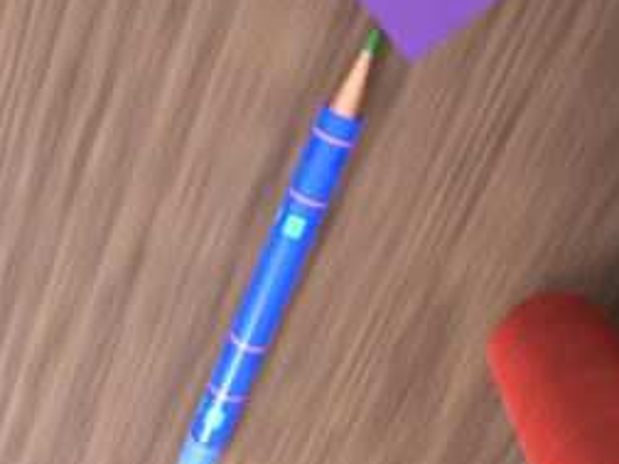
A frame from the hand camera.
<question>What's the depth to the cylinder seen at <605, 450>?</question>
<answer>Estimated at 198 millimeters.</answer>
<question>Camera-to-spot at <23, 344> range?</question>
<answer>About 249 millimeters from the camera.</answer>
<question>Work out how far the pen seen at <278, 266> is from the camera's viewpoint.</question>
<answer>Approximately 235 millimeters.</answer>
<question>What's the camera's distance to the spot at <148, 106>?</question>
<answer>Close to 226 millimeters.</answer>
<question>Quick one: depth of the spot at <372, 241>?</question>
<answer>Depth: 244 millimeters.</answer>
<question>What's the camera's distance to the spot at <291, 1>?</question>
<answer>The depth is 219 millimeters.</answer>
